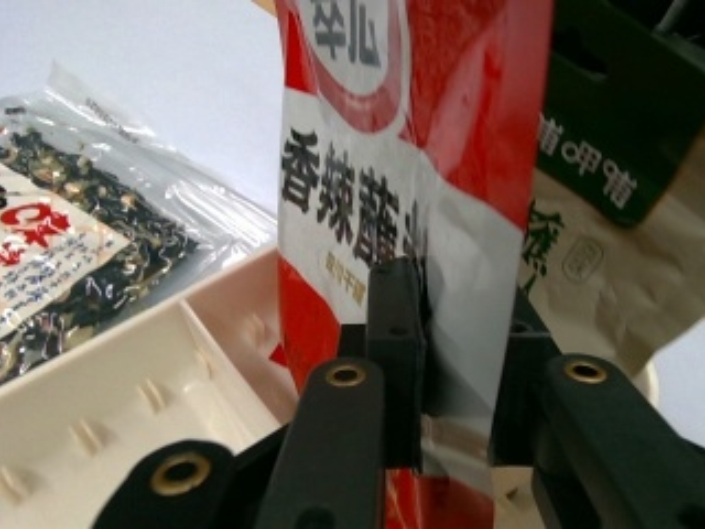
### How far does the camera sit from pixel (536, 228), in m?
0.148

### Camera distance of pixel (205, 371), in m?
0.211

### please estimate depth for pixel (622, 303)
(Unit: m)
0.132

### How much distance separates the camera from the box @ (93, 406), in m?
0.184

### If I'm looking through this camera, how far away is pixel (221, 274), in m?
0.192

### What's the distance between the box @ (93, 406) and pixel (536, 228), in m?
0.170

